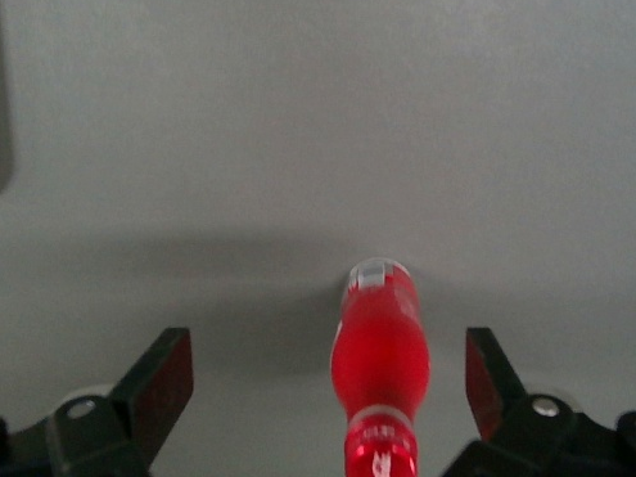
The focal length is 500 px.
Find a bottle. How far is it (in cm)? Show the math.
Position in the image: (380, 364)
Endpoints: (330, 367), (428, 367)
Apparent span = 428 - 330 = 98 px
Real span ≈ 4.7 cm
Distance from the camera = focal length · real span / apparent span = 500 · 4.7 / 98 = 24.0 cm
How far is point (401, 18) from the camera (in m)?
0.341
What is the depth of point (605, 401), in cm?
36.8
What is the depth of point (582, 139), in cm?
34.7
